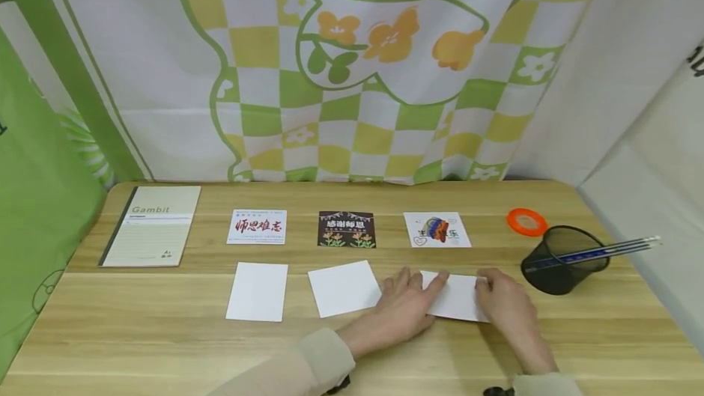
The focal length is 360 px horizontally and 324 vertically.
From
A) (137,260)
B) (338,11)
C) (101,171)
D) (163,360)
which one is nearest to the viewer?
(338,11)

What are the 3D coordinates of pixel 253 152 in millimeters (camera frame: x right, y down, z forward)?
(-192, -98, 681)

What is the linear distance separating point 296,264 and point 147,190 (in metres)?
0.376

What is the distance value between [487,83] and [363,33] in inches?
10.05

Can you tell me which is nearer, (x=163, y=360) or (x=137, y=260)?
(x=163, y=360)

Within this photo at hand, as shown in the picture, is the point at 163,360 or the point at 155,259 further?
the point at 155,259

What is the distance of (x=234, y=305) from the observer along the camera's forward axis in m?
0.587

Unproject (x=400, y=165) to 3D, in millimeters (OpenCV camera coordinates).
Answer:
(96, -74, 737)

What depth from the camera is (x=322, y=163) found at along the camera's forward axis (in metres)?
0.760

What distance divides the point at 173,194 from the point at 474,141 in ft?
2.087

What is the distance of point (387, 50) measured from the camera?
53.8 centimetres

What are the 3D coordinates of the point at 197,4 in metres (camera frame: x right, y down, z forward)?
(-0.210, -0.294, 0.450)

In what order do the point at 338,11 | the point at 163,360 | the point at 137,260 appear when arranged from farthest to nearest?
the point at 137,260
the point at 163,360
the point at 338,11

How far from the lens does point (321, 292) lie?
24.40 inches

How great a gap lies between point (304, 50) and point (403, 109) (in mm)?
203

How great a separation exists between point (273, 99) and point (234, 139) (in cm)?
13.1

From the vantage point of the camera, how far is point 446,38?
517 millimetres

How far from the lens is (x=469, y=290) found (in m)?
0.623

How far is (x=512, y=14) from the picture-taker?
0.533 m

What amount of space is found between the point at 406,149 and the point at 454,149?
0.443 feet

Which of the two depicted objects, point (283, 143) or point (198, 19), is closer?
point (198, 19)

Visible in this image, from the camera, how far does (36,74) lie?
509 millimetres

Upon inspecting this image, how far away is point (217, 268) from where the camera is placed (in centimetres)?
63.3
